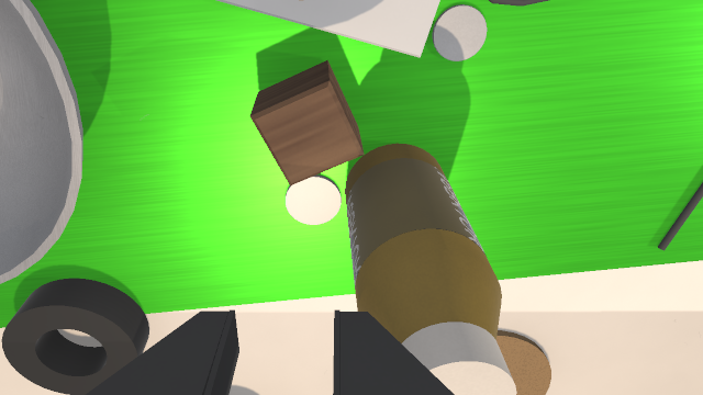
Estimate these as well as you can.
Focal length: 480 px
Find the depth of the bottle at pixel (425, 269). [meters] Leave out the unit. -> 0.137
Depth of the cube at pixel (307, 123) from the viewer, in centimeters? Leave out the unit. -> 16.8
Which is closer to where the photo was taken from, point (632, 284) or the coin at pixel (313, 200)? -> coin at pixel (313, 200)
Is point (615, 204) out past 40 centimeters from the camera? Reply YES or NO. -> NO
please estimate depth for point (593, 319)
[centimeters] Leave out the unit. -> 26.9
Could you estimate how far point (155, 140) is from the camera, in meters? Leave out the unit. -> 0.200
